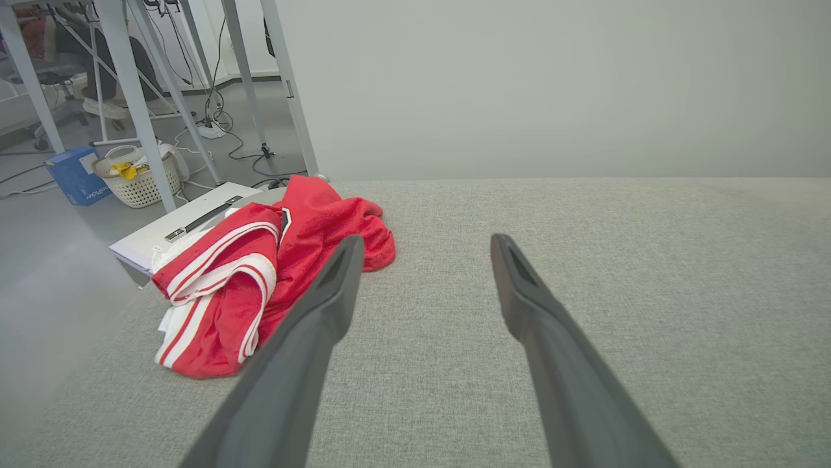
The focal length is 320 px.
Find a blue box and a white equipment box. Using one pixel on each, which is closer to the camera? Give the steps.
Blue box: at (85, 189), depth ≈ 107.0 cm
White equipment box: at (154, 238), depth ≈ 65.6 cm
Depths: 65.6 < 107.0
Answer: white equipment box
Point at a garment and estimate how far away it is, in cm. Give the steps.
Position in the image: (237, 278)
Edge pixels: (163, 342), (364, 200)
Apparent size = √((364 - 163)² + (342 - 200)²) = 246 px
True size ≈ 18.7 cm
Distance = focal length · true size / apparent size = 320 · 18.7 / 246 = 24.3 cm
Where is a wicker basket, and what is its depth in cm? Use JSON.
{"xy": [137, 192], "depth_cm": 100.9}
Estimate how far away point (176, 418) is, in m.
0.200
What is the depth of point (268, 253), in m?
0.244
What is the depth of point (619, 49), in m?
0.482
